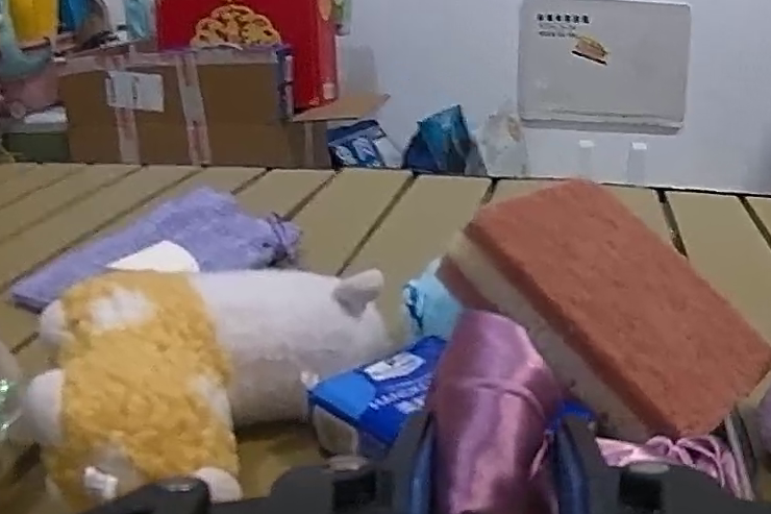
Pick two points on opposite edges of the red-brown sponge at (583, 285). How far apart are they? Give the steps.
Real size ≈ 10.2 cm
Edges: (486, 205), (732, 409)
Apparent size = √((732 − 486)² + (409 − 205)²) = 320 px
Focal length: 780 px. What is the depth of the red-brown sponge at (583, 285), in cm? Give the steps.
Depth = focal length × real size / apparent size = 780 × 10.2 / 320 = 24.9 cm
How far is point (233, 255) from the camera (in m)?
0.40
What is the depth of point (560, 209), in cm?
27.0
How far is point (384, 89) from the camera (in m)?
2.03
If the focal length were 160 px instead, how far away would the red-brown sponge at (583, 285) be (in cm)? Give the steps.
Depth = focal length × real size / apparent size = 160 × 10.2 / 320 = 5.1 cm
